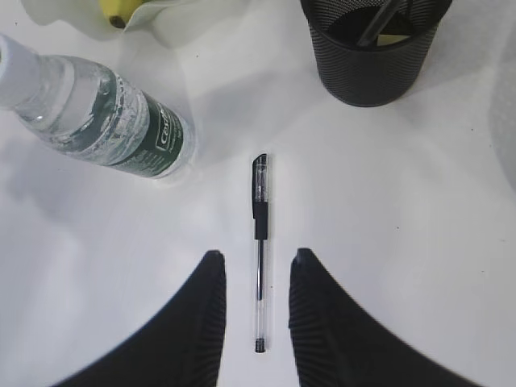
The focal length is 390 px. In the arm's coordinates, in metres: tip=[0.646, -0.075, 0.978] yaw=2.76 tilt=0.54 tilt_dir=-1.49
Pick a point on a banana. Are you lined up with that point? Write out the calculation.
Banana: at (121, 12)
Where the gripper would land: (314, 222)
Error right in the image: about -0.149 m
Error up in the image: about 0.169 m
Image right, in the arm's axes = (cos(yaw), sin(yaw)) = (cos(2.76), sin(2.76)) = (-0.928, 0.372)
Image up, in the arm's axes = (-sin(yaw), cos(yaw)) = (-0.372, -0.928)
Move = error right * image right + error up * image up = -0.149 * (-0.928, 0.372) + 0.169 * (-0.372, -0.928) = (0.075, -0.212) m
New position = tip + move = (0.646, -0.075) + (0.075, -0.212) = (0.721, -0.287) m
Length of the move = sqrt(0.075^2 + (-0.212)^2) = 0.225 m
Lined up (within 0.02 m)? 0.225 >= 0.02, so no
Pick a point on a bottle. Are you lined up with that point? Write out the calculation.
Bottle: at (77, 105)
Where the gripper would land: (314, 222)
Error right in the image: about -0.114 m
Error up in the image: about 0.070 m
Image right, in the arm's axes = (cos(yaw), sin(yaw)) = (cos(2.76), sin(2.76)) = (-0.928, 0.372)
Image up, in the arm's axes = (-sin(yaw), cos(yaw)) = (-0.372, -0.928)
Move = error right * image right + error up * image up = -0.114 * (-0.928, 0.372) + 0.070 * (-0.372, -0.928) = (0.080, -0.107) m
New position = tip + move = (0.646, -0.075) + (0.080, -0.107) = (0.726, -0.182) m
Length of the move = sqrt(0.080^2 + (-0.107)^2) = 0.134 m
Lined up (within 0.02 m)? 0.134 >= 0.02, so no
